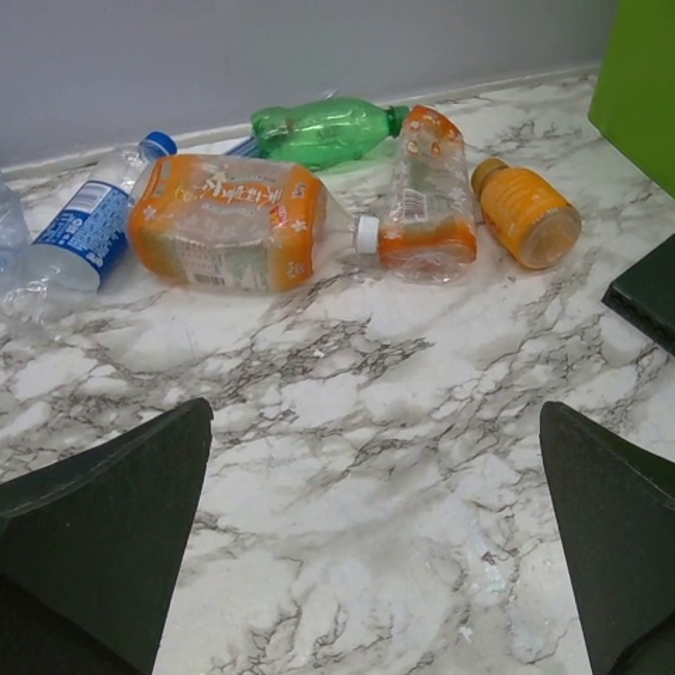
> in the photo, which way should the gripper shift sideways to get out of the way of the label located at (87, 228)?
Right.
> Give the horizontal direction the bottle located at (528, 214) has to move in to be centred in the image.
Left.
